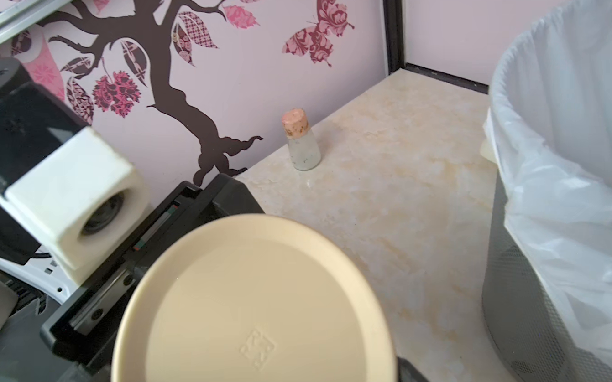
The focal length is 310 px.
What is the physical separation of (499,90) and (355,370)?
20.1 cm

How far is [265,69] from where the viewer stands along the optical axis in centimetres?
69.9

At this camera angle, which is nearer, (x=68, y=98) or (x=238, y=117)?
(x=68, y=98)

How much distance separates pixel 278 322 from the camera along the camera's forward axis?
0.096m

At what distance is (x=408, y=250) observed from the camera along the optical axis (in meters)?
0.487

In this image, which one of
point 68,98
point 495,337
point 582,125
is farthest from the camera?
point 68,98

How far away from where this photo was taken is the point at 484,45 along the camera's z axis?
2.204 feet

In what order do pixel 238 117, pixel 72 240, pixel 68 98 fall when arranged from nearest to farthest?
1. pixel 72 240
2. pixel 68 98
3. pixel 238 117

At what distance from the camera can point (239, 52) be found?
0.651m

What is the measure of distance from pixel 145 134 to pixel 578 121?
0.655 m

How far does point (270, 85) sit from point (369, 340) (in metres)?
0.690

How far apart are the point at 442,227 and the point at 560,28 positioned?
286 millimetres

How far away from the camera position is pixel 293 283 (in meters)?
0.103

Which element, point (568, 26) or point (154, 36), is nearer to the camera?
point (568, 26)

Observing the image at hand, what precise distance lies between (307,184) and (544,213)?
0.480m

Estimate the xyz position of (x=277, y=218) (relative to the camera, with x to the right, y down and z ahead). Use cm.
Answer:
(-1.1, 0.9, 11.3)

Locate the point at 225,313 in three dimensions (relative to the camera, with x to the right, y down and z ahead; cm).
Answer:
(-2.6, 3.6, 9.3)

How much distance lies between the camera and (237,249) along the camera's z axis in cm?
10.3

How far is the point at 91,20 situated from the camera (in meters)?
0.490

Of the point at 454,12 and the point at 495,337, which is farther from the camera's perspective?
the point at 454,12

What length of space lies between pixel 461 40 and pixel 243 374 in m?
0.774

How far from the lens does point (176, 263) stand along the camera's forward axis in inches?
3.83

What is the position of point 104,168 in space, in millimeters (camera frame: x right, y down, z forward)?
(-60, -6, 83)
